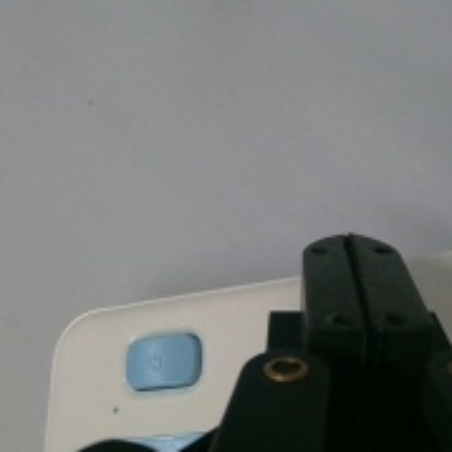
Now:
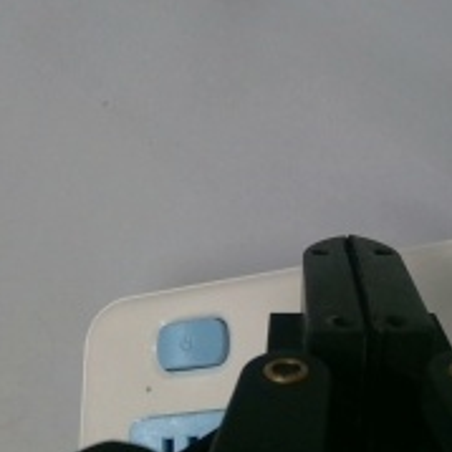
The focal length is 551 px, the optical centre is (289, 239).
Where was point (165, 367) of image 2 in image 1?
[133, 386]
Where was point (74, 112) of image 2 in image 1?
[60, 112]
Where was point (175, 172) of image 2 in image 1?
[160, 176]
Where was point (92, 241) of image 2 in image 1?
[72, 247]
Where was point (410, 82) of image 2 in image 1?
[407, 81]
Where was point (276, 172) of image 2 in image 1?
[264, 177]
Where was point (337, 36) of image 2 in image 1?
[331, 33]
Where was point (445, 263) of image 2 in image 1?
[437, 278]
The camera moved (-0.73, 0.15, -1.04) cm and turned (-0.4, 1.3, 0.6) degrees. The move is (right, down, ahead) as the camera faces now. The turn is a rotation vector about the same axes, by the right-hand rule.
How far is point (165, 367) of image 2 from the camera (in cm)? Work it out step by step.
In image 1: (133, 386)
Lens distortion: small
With the camera's turn undone = (133, 386) rotated by (0.4, -1.3, -0.6) degrees = (121, 385)
Shift in x = 121 − 165 = -44 px
Pixels from centre = 121 − 289 = -168 px
Depth = (focal length × move right − pixels from centre × move ahead) / shift = (551 × (-0.73) − (-168) × (-1.04)) / (-44) = (-402.23 − 174.72) / (-44) = -576.95 / (-44) = 13.1 cm
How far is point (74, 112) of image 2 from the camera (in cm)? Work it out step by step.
In image 1: (60, 112)
Lens distortion: small
With the camera's turn undone = (60, 112) rotated by (0.4, -1.3, -0.6) degrees = (43, 109)
Shift in x = 43 − 74 = -31 px
Pixels from centre = 43 − 289 = -246 px
Depth = (focal length × move right − pixels from centre × move ahead) / shift = (551 × (-0.73) − (-246) × (-1.04)) / (-31) = (-402.23 − 255.84) / (-31) = -658.07 / (-31) = 21.2 cm
